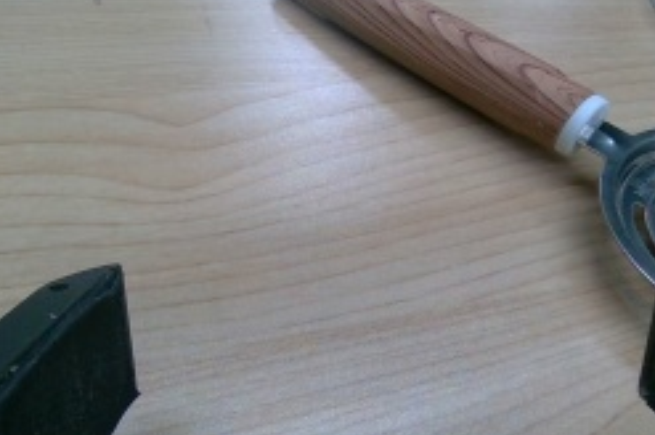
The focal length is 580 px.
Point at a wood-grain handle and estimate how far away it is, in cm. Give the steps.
Position in the image: (478, 67)
Endpoints: (421, 74), (450, 18)
Size in the image = sqrt((450 - 421)^2 + (74 - 18)^2) = 63 px
Actual size: about 1.8 cm
Distance = focal length * actual size / size in the image = 580 * 1.8 / 63 = 16.6 cm
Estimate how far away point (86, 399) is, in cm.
7.8
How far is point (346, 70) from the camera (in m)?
0.18
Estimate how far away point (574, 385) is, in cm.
12.4
